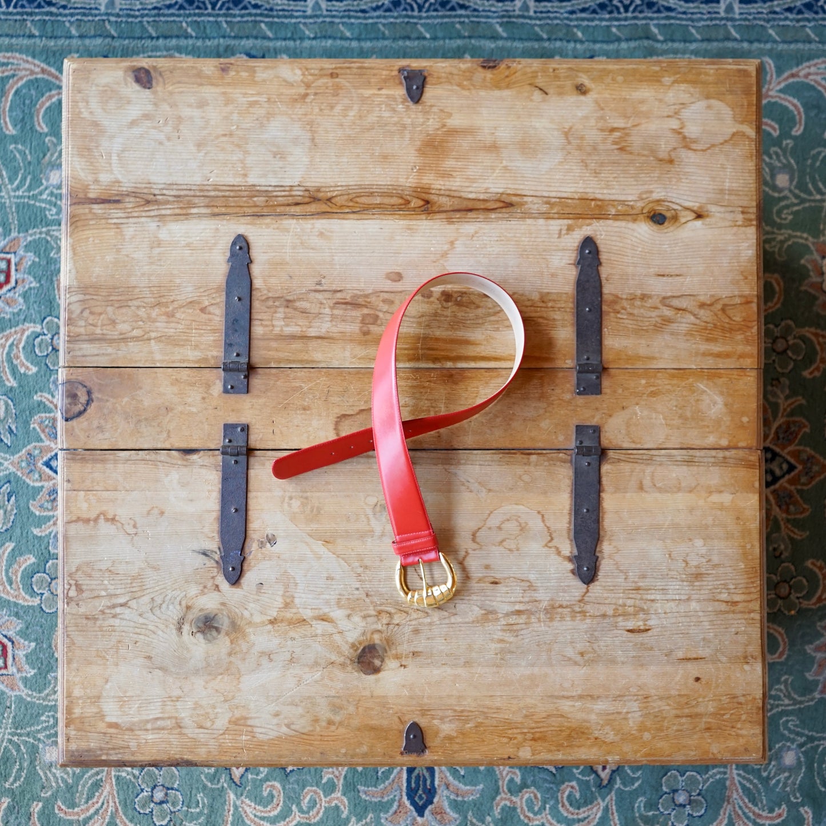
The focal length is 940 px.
1. Could you tell me how far apart the wooden chest lid at (501, 471) and the gold belt buckle at (427, 590) really are? Use a full sentence.
The wooden chest lid at (501, 471) and the gold belt buckle at (427, 590) sit about 0.6 feet from each other.
2. camera to the wooden chest lid distance pls
Use a full sentence.
From the viewpoint of this photo, the wooden chest lid is 3.9 feet away.
3. How far from the camera would you say the gold belt buckle is? Use a full sentence.
The camera is separated from the gold belt buckle by 3.9 feet.
4. Is the red leather belt at less than 7.7 feet from the camera? Return a boolean.
true
